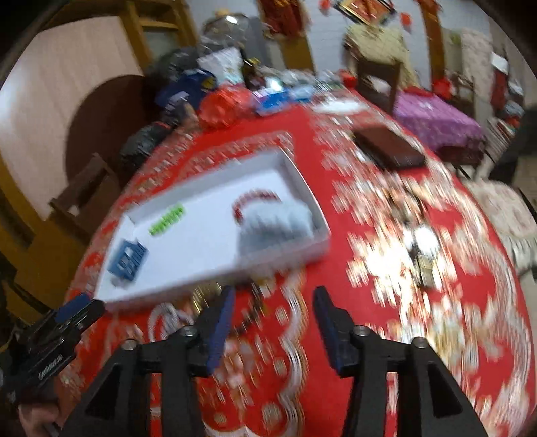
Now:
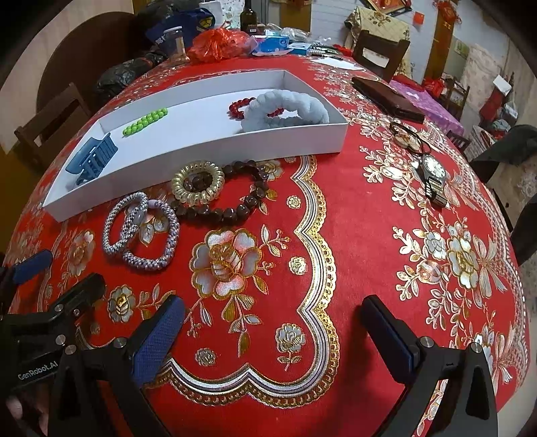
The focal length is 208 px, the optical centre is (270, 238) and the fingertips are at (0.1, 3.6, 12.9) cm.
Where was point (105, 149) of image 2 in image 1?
[136, 250]
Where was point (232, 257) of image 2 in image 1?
[237, 361]
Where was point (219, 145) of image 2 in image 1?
[224, 270]
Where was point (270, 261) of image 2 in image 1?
[262, 364]
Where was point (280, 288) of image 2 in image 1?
[267, 383]
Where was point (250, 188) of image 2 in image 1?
[250, 305]
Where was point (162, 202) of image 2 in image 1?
[187, 316]
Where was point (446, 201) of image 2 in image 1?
[436, 281]
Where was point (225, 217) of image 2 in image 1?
[231, 334]
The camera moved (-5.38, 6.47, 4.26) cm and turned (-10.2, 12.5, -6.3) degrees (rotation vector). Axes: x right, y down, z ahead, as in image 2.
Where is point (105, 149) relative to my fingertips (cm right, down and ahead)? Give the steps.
Same point in image 1: (136, 250)
Lens distortion: too large to triangulate
Depth ≈ 17.9 cm
Right of the camera ≈ -20.5 cm
Down from the camera ≈ -11.1 cm
From the fingertips = (right, down, depth) − fingertips = (-20.5, -11.1, 17.9) − (0.1, 3.6, 12.9) = (-20.6, -14.7, 5.0) cm
Between the fingers? no
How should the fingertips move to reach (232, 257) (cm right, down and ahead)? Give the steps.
Same point in image 1: (237, 361)
Lens distortion: too large to triangulate
Depth ≈ 12.9 cm
Right of the camera = (x − centre x) × depth ÷ focal length = (232 − 270) × 12.9 ÷ 208 = -2.4 cm
Down from the camera = (y − centre y) × depth ÷ focal length = (257 − 238) × 12.9 ÷ 208 = 1.2 cm
From the fingertips = (right, down, depth) − fingertips = (-2.4, 1.2, 12.9) − (0.1, 3.6, 12.9) = (-2.5, -2.4, 0.0) cm
Between the fingers? no
